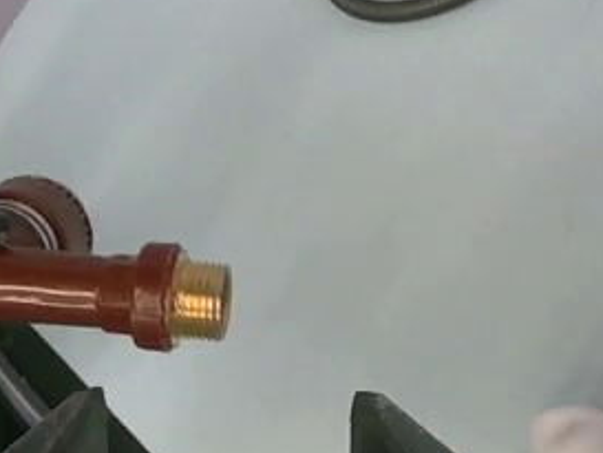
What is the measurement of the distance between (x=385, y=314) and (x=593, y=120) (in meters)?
0.151

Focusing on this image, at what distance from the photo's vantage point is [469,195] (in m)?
0.496

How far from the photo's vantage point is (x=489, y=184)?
0.492 m

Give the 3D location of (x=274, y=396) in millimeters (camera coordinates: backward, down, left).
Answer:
(-509, 101, 16)

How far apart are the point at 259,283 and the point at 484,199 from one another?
146 mm

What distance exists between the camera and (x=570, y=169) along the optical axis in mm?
474

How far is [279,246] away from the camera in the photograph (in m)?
0.543

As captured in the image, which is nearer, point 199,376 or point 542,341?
point 542,341

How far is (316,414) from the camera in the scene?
49.3 cm

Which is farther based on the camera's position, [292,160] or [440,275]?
[292,160]

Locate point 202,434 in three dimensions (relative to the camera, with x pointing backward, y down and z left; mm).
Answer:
(-523, 128, 61)

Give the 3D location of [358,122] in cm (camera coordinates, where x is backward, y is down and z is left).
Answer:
(-54.7, -6.3, -3.5)

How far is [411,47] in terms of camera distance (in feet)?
1.795

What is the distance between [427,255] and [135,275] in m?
0.307

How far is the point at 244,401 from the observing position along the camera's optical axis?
0.518 metres

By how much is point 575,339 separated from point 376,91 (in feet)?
0.650

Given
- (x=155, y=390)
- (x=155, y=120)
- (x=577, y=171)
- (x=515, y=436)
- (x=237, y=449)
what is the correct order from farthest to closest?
(x=155, y=120) → (x=155, y=390) → (x=237, y=449) → (x=577, y=171) → (x=515, y=436)

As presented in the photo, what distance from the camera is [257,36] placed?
0.610 meters

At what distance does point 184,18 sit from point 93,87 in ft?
0.295

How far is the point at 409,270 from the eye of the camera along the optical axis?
49.7cm

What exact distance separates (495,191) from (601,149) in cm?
5.8

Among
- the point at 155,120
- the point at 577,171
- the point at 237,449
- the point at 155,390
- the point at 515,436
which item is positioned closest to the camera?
the point at 515,436
